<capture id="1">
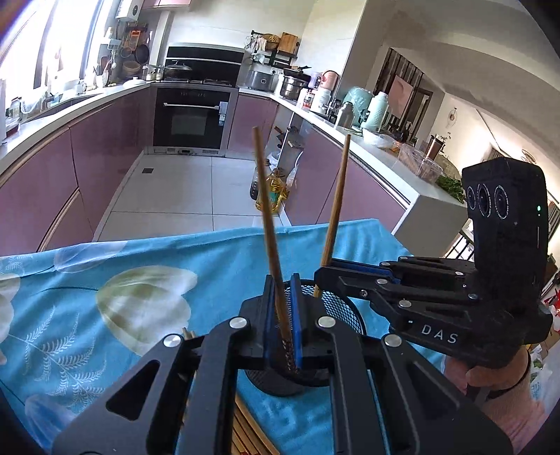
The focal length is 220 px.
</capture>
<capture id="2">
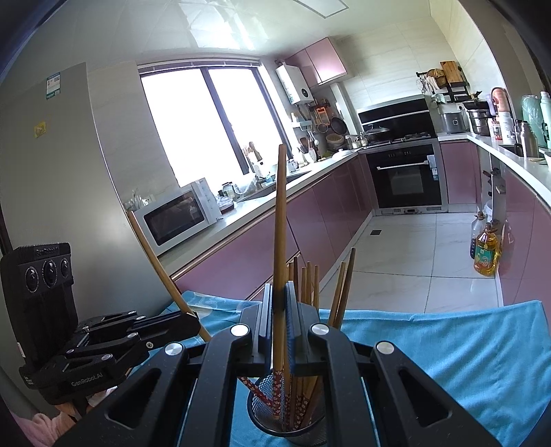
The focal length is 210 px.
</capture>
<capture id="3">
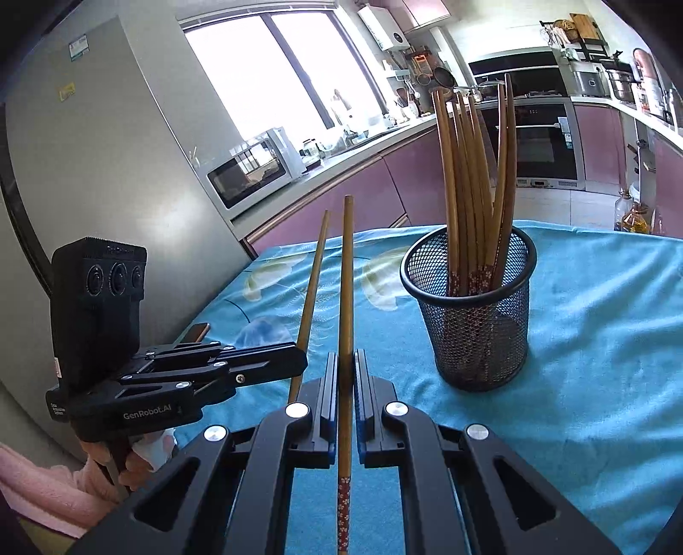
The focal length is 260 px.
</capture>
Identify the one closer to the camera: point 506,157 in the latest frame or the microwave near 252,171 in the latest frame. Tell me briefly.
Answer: Looks like point 506,157 in the latest frame.
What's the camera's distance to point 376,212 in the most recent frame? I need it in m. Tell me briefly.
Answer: I'd estimate 1.02 meters.
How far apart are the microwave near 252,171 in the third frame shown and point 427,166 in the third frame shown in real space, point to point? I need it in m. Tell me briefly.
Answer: roughly 0.89 meters
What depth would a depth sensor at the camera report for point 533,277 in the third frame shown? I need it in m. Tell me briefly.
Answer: Estimated at 0.20 meters.
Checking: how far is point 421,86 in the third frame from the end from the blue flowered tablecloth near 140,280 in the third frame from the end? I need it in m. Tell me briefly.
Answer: I'd say 4.61 meters.
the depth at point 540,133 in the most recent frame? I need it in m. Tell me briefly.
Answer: Around 1.21 meters.
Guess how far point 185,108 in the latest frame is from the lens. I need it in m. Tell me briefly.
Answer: The depth is 0.86 meters.
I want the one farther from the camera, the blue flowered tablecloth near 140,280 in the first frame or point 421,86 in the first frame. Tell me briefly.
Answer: Point 421,86 in the first frame.
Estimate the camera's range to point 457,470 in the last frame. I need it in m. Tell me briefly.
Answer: That's 0.06 meters.
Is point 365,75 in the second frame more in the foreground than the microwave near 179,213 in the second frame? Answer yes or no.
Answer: No
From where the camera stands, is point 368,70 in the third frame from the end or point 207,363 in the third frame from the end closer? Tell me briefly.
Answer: I'd say point 207,363 in the third frame from the end.
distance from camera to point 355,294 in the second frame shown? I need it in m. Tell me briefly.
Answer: Looks like 1.30 meters.
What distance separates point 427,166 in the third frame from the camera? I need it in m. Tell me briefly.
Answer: Close to 1.22 meters.
